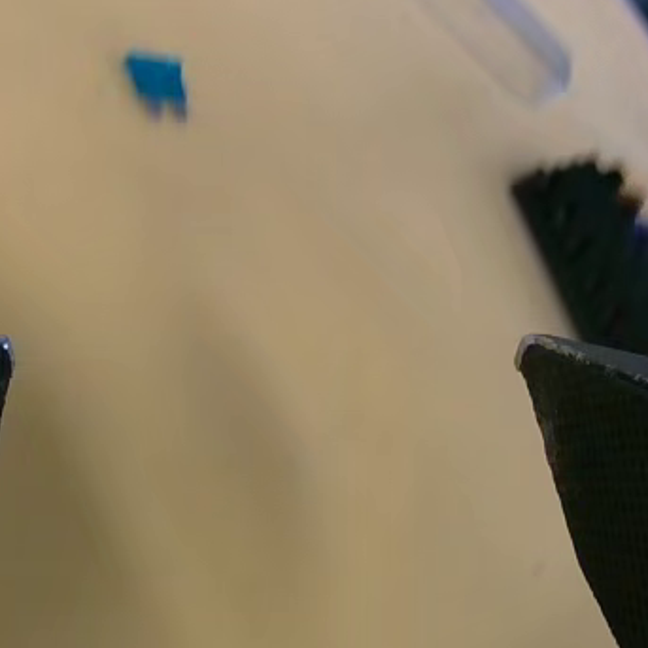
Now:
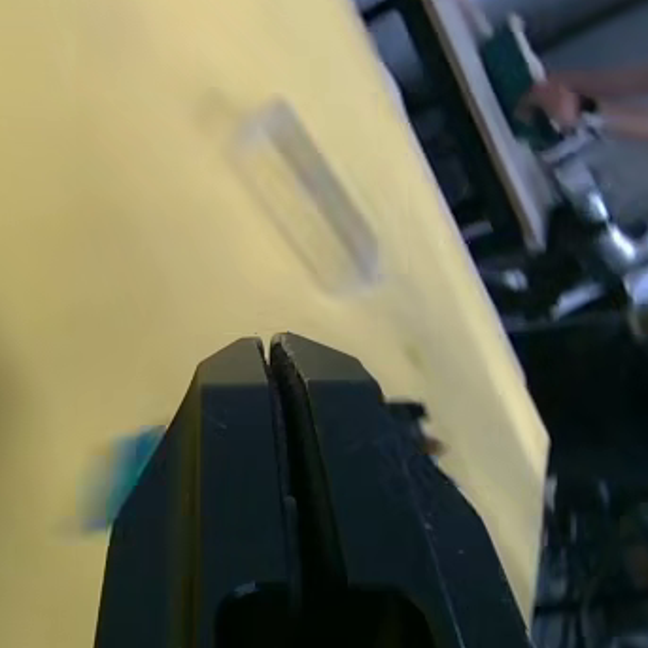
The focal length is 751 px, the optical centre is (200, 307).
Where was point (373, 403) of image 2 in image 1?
on the gripper
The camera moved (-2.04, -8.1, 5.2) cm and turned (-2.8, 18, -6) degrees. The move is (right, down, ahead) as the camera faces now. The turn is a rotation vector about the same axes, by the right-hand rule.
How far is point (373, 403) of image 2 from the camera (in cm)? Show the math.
Same point in image 1: it moves with the camera, so can't triangulate
Estimated depth ≈ 7.4 cm
